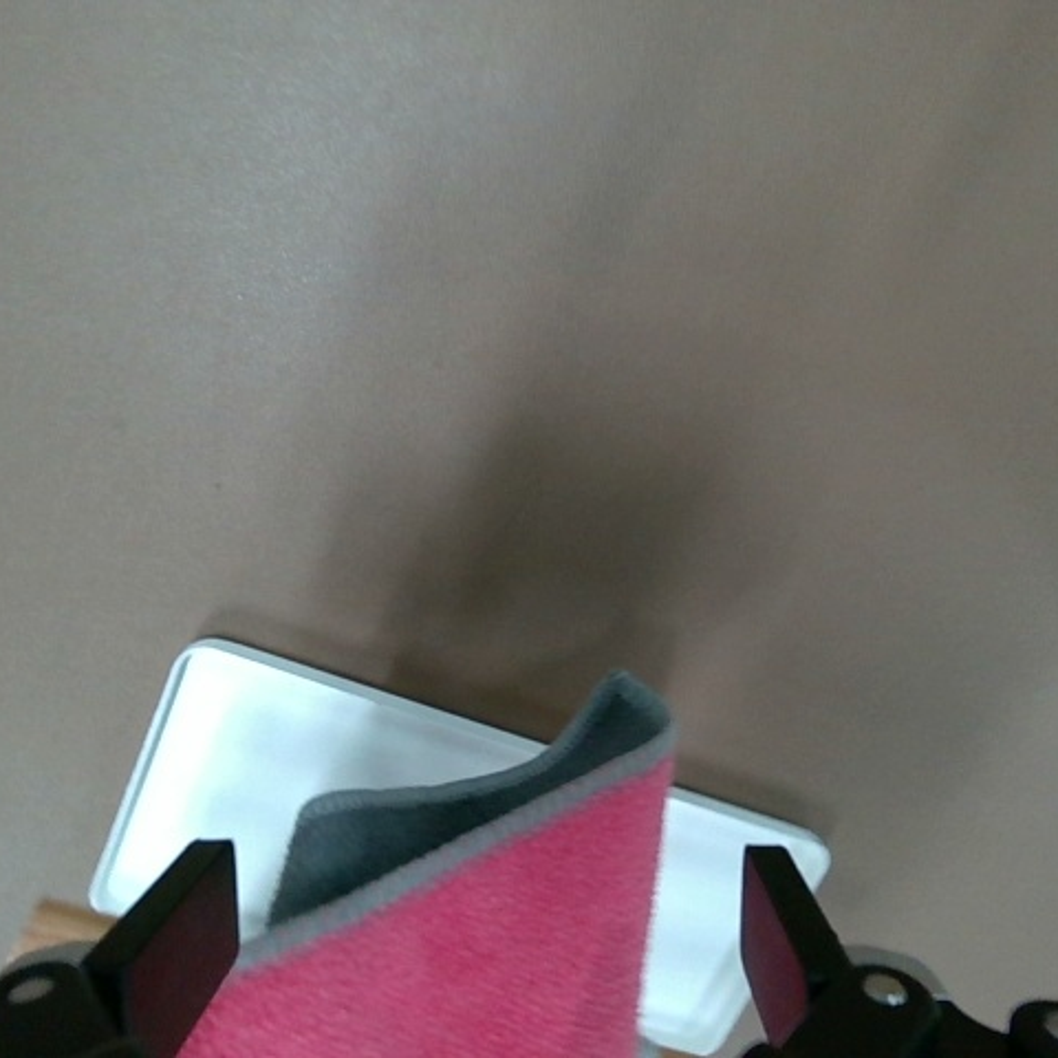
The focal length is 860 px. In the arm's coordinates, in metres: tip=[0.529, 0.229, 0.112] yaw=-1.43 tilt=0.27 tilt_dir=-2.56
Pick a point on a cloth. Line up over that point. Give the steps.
Cloth: pixel (455, 920)
Spot straight below the gripper: (489, 818)
Offset right in the picture ≈ -0.009 m
Offset up in the picture ≈ -0.018 m
Picture right, in the arm's axes = (cos(yaw), sin(yaw)) = (cos(-1.43), sin(-1.43)) = (0.140, -0.990)
Picture up, in the arm's axes = (-sin(yaw), cos(yaw)) = (0.990, 0.140)
Move = offset right × picture right + offset up × picture up = -0.009 × (0.140, -0.990) + (-0.018) × (0.990, 0.140) = (-0.019, 0.006) m
Goal = tip + move = (0.529, 0.229) + (-0.019, 0.006) = (0.510, 0.235) m
Length of the move = √((-0.019)² + 0.006²) = 0.01992 m
Lined up before the move (within 0.02 m)? 0.01992 < 0.02, so yes
